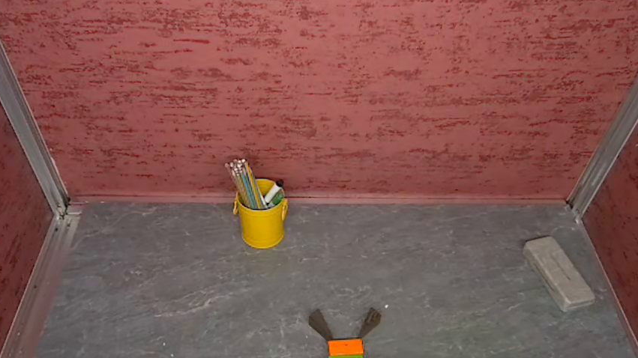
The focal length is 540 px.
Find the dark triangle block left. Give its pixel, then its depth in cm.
(317, 319), 101.3 cm
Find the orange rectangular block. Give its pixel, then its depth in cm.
(336, 347), 97.0 cm
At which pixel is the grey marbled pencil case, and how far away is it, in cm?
(552, 265), 108.6 cm
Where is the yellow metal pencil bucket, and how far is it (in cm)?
(262, 228), 111.9 cm
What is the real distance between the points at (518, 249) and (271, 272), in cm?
52.6
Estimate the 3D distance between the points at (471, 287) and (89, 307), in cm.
75.4
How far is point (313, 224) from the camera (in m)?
1.20
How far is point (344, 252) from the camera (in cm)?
114.2
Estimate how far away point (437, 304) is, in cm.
106.7
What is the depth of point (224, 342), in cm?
100.7
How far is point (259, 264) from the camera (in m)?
1.12
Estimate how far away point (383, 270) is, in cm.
111.9
